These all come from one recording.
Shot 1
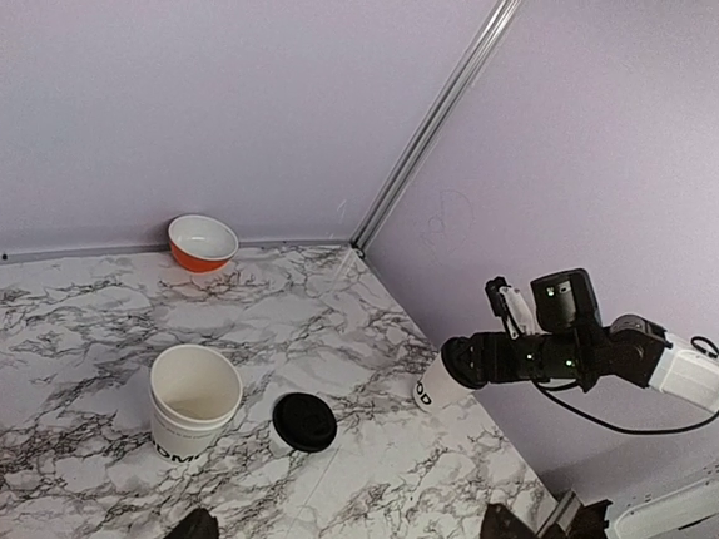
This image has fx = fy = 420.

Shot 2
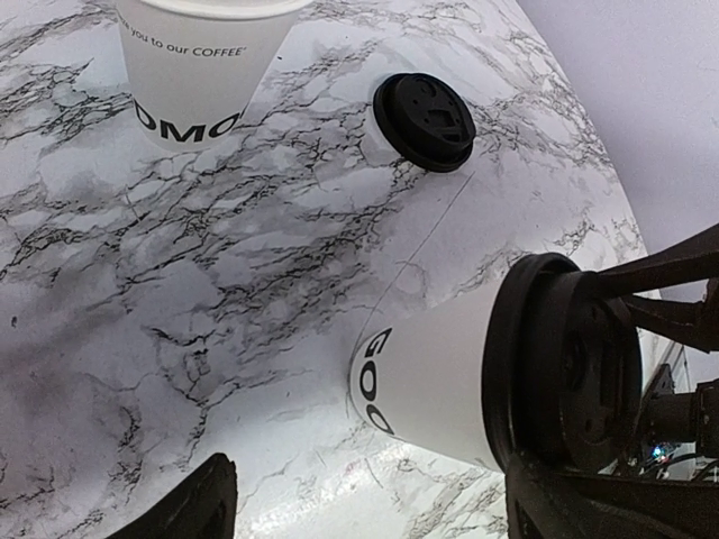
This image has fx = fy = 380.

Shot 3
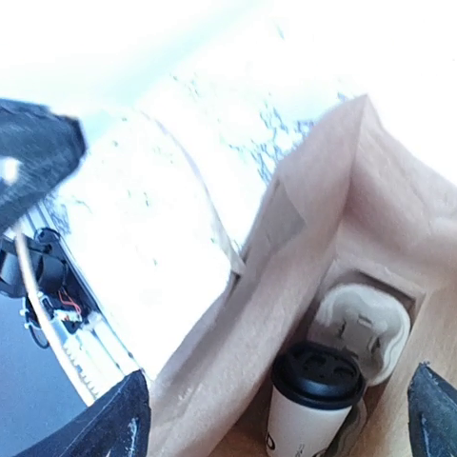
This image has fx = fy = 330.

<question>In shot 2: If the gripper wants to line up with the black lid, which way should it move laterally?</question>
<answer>Right</answer>
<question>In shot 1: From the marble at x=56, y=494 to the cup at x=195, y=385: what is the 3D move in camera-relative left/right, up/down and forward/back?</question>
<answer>14.0 centimeters to the right; 11.0 centimeters up; 7.6 centimeters forward</answer>
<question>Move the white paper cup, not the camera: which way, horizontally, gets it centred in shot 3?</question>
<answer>Left</answer>
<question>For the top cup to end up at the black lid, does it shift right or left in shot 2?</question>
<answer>Right</answer>
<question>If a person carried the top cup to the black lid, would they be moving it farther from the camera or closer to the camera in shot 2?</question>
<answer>Farther</answer>
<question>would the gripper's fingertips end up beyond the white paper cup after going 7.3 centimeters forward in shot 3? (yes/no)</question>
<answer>No</answer>
